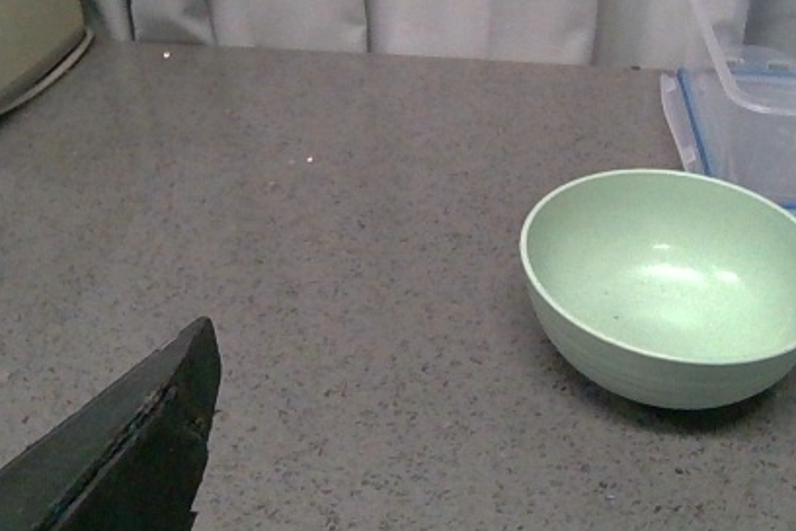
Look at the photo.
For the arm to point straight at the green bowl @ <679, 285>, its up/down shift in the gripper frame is 18cm down.
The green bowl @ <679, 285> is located 32cm from the end effector's fingertips.
